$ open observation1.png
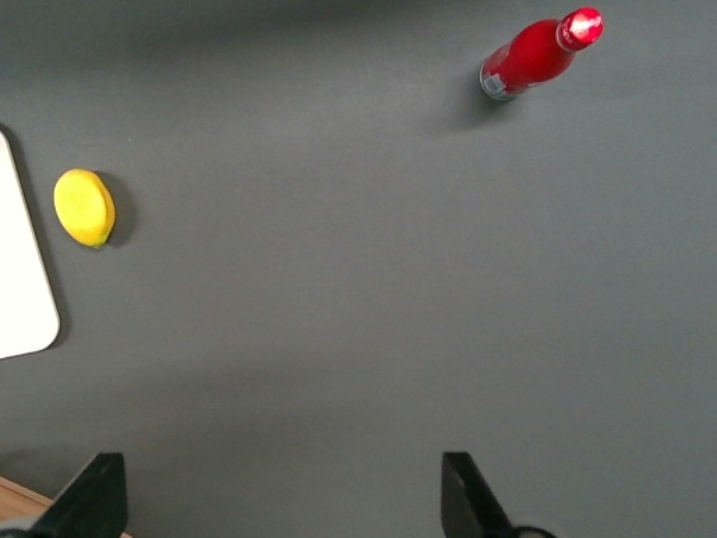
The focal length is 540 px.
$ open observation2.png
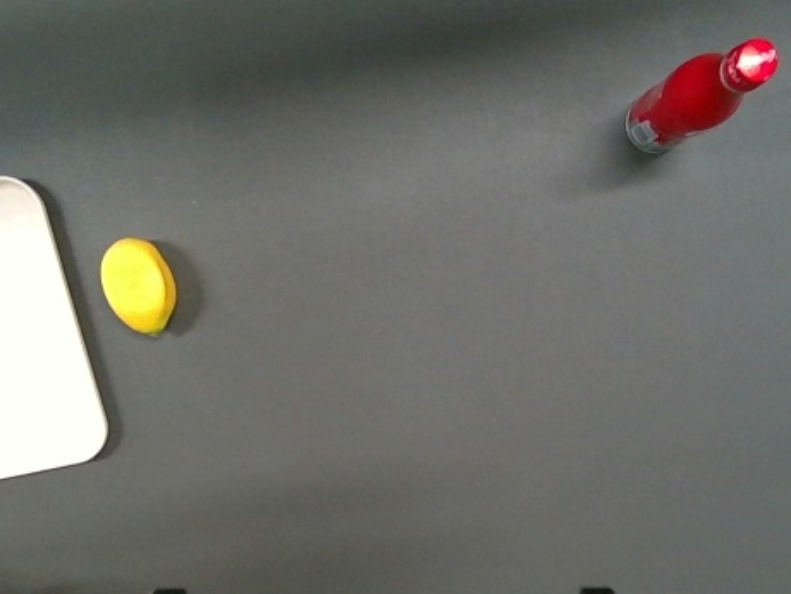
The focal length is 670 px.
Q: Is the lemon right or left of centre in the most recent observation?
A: Left
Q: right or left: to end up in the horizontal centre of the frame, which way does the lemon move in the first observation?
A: Right
